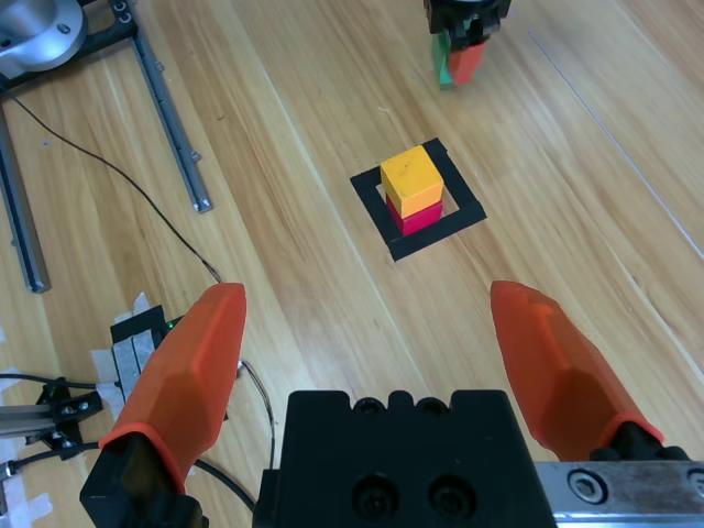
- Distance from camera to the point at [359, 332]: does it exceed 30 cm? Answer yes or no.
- Yes.
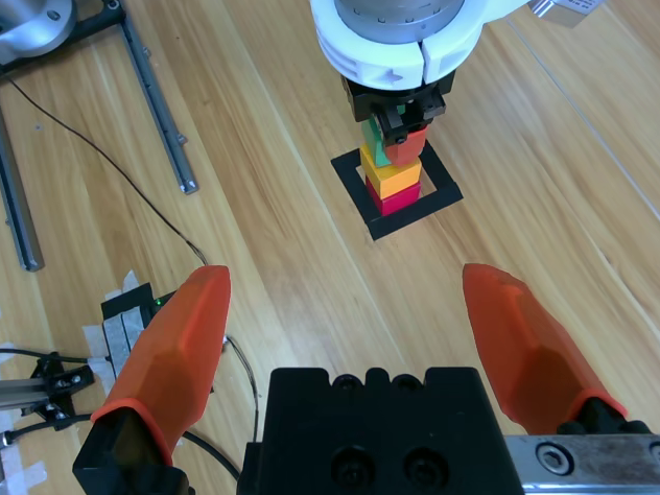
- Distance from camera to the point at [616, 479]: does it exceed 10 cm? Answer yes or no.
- No.
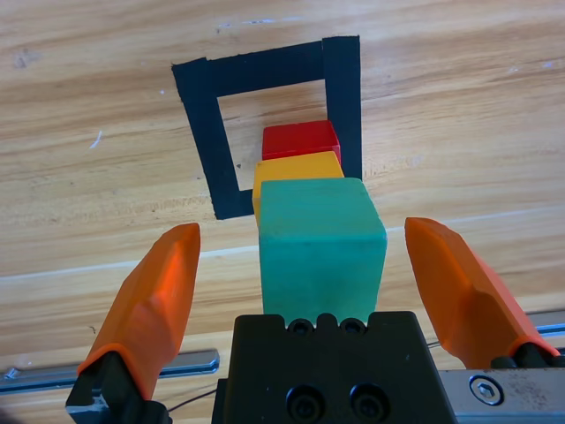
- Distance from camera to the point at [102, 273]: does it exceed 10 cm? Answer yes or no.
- Yes.
